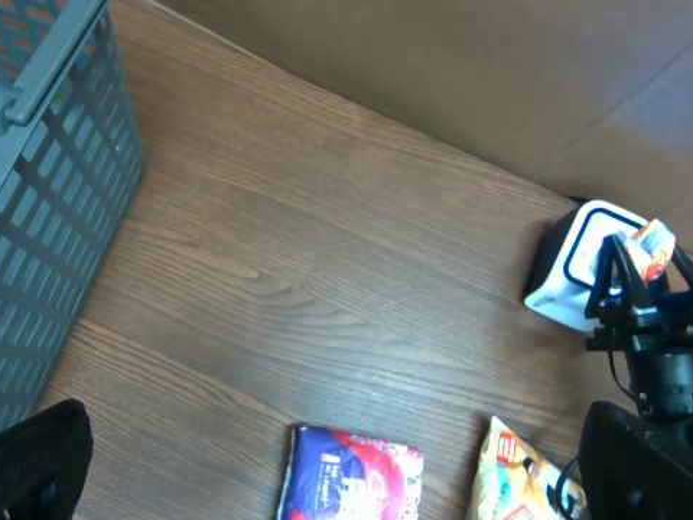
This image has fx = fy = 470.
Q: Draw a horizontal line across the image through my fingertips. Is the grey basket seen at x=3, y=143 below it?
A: no
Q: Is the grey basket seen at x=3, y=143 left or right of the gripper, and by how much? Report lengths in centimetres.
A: 17.6 left
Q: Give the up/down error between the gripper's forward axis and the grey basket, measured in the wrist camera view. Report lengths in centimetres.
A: 1.8 up
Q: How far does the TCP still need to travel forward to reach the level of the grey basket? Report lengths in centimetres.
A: 18.4
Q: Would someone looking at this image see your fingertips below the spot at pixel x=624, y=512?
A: no
